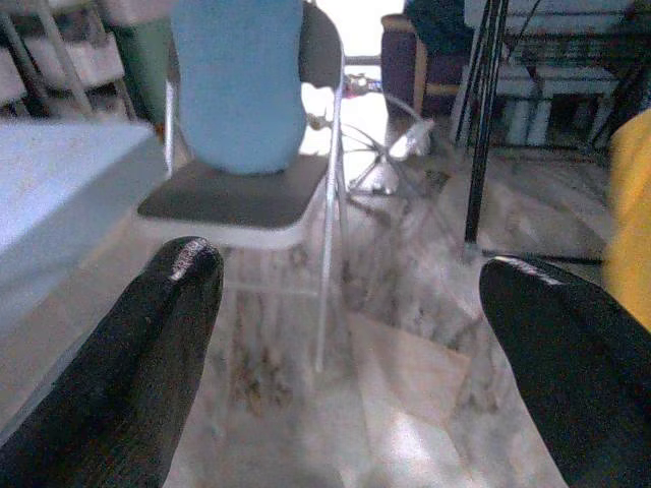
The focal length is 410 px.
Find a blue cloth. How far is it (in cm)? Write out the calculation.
Position in the image: (242, 114)
Edges: (181, 88), (299, 84)
Size in pixels = √((299 − 181)² + (88 − 84)²) = 118 px
True size ≈ 24.3 cm
Depth = focal length × true size / size in pixels = 410 × 24.3 / 118 = 84.4 cm
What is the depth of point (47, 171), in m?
0.299
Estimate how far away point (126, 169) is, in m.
0.336
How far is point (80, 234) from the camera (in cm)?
29.5
